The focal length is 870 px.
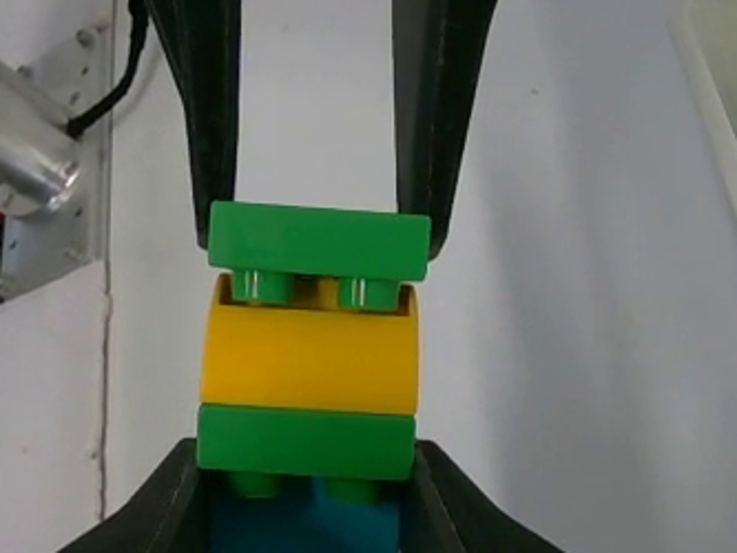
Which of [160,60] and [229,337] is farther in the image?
[160,60]

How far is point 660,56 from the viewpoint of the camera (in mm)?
398

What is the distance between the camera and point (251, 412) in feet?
0.41

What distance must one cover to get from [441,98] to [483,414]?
246 mm

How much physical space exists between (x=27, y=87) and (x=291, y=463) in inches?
19.43

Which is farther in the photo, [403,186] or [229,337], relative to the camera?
[403,186]

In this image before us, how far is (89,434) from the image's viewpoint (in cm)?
47.1

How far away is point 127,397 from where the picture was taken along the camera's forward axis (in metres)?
0.48

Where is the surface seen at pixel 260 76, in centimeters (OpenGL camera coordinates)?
(-6.6, 11.9, -52.9)

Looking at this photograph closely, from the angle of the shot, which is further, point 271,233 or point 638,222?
point 638,222

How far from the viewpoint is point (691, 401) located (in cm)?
33.0

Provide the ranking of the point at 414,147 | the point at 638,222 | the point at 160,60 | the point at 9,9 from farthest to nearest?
the point at 9,9, the point at 160,60, the point at 638,222, the point at 414,147

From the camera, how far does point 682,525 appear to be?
31.3 centimetres

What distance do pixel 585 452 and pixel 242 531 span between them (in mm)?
237

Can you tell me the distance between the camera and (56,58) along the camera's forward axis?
63.5cm

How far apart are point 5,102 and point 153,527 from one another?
0.49 meters

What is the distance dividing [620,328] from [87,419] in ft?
0.96

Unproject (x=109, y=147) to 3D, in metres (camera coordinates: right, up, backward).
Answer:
(-0.171, 0.085, -0.574)

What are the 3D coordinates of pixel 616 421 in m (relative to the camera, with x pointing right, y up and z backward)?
(0.096, -0.057, -0.340)

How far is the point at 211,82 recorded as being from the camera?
0.14 metres

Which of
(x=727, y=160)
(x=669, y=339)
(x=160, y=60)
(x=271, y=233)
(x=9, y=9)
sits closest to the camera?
(x=271, y=233)

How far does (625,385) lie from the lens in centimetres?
34.5

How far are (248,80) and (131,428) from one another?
0.22m
